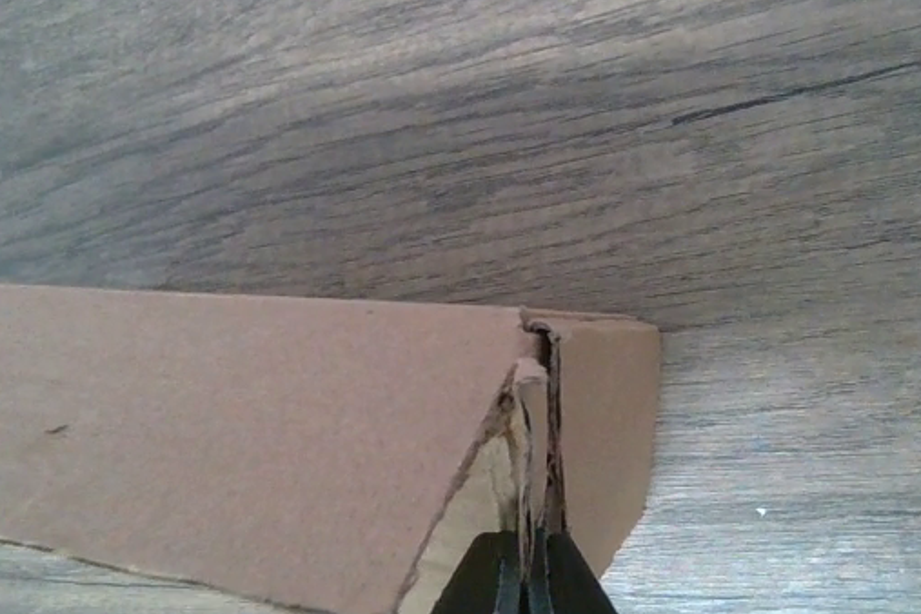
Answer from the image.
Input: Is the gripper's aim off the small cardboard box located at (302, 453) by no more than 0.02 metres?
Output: No
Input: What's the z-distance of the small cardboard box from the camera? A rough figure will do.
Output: 0.09 metres.
